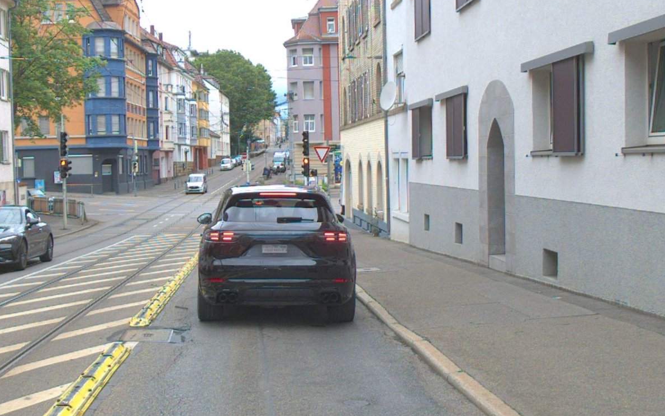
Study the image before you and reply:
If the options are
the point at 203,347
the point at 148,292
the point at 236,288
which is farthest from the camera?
the point at 148,292

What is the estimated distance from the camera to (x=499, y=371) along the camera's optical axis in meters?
7.90

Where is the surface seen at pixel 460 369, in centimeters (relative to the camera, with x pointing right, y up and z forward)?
(113, -136, 806)

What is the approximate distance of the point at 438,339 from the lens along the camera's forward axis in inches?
392

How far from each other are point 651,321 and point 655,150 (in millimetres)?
1833

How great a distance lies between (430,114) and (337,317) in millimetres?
12903

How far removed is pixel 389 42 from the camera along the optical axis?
94.0 feet

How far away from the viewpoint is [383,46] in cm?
3031

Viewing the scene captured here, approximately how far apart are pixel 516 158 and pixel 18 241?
1135 centimetres

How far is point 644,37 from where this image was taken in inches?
397

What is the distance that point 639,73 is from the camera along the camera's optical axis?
1081cm

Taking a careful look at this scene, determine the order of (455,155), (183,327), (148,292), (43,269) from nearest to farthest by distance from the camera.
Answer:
(183,327)
(148,292)
(455,155)
(43,269)

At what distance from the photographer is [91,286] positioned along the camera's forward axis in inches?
655

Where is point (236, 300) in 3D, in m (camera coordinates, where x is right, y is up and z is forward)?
(-1.12, -1.03, 10.45)

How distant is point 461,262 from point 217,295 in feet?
31.3

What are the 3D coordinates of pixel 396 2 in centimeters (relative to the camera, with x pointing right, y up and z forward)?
(195, 597, 2765)

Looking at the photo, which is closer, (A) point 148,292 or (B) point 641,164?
(B) point 641,164

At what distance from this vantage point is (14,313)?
12700 mm

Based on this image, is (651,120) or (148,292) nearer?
(651,120)

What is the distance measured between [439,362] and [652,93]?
4483 millimetres

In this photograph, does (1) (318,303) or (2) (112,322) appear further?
(2) (112,322)

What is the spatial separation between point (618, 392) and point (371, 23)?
2687 centimetres

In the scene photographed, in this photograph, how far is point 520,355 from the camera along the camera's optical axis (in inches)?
343
